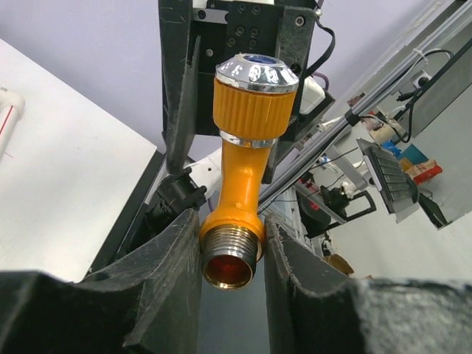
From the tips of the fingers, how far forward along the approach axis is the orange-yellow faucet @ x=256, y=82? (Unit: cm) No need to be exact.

2

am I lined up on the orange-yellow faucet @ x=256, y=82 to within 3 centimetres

No.

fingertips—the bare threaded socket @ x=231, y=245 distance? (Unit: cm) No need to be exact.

5

